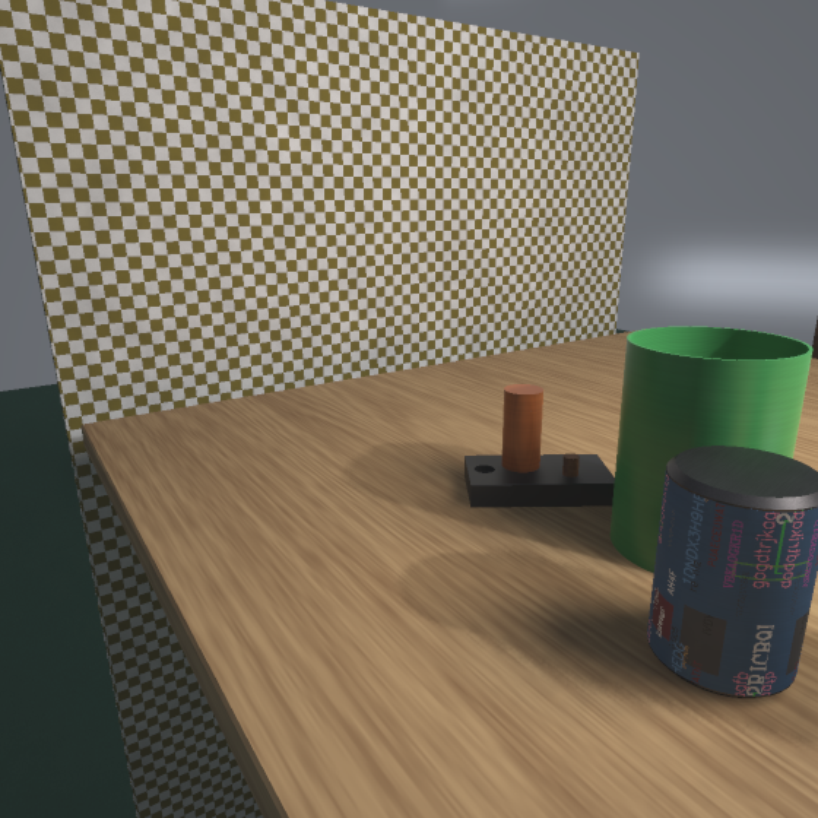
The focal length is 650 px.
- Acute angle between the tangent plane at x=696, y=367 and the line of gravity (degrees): 0
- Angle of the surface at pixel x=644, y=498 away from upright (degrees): 0
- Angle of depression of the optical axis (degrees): 18
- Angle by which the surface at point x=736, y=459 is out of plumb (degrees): 90
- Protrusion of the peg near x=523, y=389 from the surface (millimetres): 69
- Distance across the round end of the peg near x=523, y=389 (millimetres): 33
